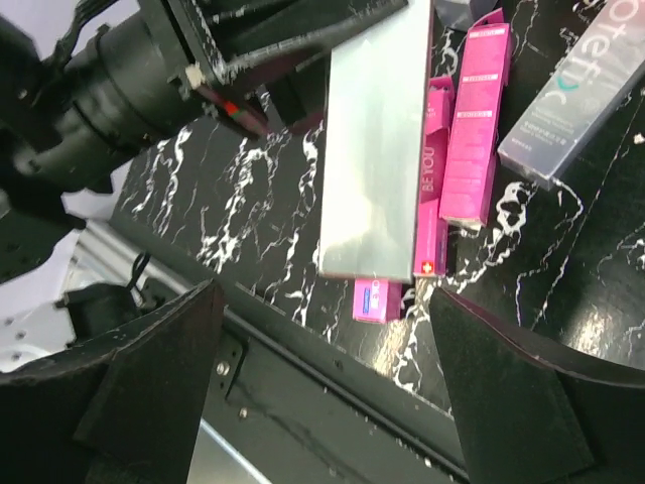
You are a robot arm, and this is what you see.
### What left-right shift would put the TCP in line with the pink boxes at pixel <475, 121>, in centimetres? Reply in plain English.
The left/right displacement of the pink boxes at pixel <475, 121> relative to the tool tip is 12.1 centimetres right.

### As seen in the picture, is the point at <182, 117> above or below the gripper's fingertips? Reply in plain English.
The point at <182, 117> appears above the gripper's fingertips in the picture.

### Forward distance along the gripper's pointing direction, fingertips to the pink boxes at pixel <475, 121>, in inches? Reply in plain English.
To be level with the pink boxes at pixel <475, 121>, the gripper must still advance 7.7 inches.

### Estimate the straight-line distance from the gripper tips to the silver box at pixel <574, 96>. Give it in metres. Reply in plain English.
Measured at the fingertips, my distance to the silver box at pixel <574, 96> is 0.254 metres.

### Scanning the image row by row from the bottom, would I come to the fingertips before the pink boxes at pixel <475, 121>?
Yes.

